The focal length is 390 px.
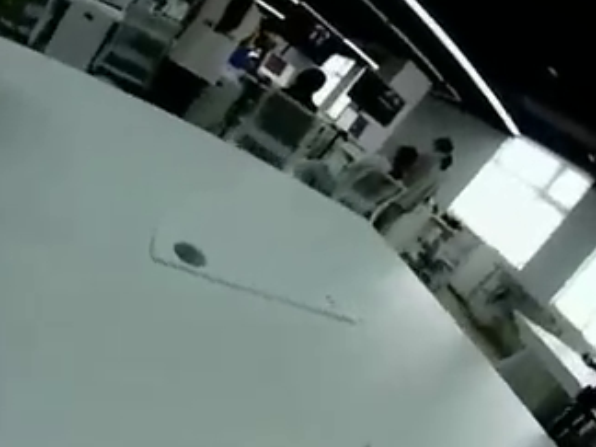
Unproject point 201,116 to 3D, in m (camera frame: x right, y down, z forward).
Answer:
(-0.758, -0.834, 2.884)

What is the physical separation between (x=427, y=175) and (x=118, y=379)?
3611mm

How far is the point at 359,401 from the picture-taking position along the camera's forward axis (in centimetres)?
36.4

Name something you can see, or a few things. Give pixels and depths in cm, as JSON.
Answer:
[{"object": "long thin white strip", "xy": [252, 276], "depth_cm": 46.5}, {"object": "white table", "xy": [46, 403], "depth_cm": 17.6}]

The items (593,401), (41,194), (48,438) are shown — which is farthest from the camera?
(593,401)

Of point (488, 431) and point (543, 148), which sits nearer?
point (488, 431)

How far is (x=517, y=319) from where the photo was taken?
1981 millimetres

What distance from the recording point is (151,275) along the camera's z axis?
0.351m

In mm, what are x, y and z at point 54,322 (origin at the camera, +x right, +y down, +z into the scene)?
(-176, 59, 230)

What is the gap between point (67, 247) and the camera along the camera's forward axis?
0.303 m

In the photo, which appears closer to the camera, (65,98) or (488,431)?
(488,431)

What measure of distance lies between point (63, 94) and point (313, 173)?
296.1 cm

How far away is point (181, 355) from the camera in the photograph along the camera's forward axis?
0.930 feet

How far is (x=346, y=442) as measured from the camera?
0.298 metres

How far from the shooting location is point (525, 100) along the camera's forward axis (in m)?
4.360

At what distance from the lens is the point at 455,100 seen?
633.3 centimetres

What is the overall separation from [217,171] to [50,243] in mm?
459

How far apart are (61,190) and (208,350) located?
0.240 metres
